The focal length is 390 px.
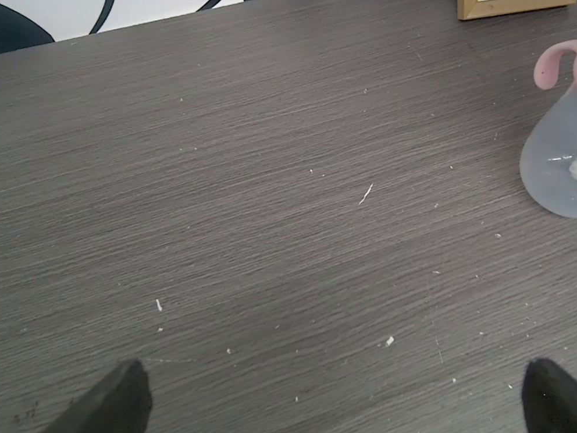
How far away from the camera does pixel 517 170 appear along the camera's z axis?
0.331m

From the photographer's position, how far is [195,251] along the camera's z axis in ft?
1.120

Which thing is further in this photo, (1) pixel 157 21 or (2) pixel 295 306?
(1) pixel 157 21

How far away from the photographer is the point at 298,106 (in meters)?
0.408

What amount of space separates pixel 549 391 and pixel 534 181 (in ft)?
0.891

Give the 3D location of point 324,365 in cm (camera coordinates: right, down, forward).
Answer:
(2.7, 9.4, 28.2)

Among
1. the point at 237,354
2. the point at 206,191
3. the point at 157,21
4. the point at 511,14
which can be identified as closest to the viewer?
the point at 237,354

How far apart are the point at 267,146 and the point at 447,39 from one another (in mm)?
252

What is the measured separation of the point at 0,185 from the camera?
1.354 ft

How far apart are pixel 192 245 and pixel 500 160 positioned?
0.930 ft

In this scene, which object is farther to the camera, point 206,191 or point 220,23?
point 220,23

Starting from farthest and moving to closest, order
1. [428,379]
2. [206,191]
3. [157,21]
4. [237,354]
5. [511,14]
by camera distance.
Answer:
1. [157,21]
2. [511,14]
3. [206,191]
4. [237,354]
5. [428,379]

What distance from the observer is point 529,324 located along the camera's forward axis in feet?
0.891

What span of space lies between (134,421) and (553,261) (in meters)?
0.307

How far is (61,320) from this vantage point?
13.00 inches

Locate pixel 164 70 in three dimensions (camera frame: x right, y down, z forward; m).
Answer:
(-0.147, -0.168, 0.471)

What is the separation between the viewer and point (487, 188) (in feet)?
1.072

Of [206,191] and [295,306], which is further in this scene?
[206,191]

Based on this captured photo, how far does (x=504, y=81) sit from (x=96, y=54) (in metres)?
0.496

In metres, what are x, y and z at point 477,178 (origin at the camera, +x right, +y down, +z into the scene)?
(0.171, -0.032, 0.333)

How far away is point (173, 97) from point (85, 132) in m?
0.097

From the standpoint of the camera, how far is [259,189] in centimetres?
36.3

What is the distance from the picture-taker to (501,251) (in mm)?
299
